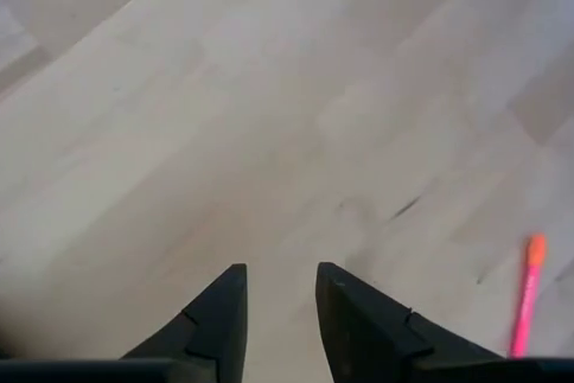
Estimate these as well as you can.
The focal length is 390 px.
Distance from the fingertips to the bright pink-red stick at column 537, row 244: 0.312 metres.
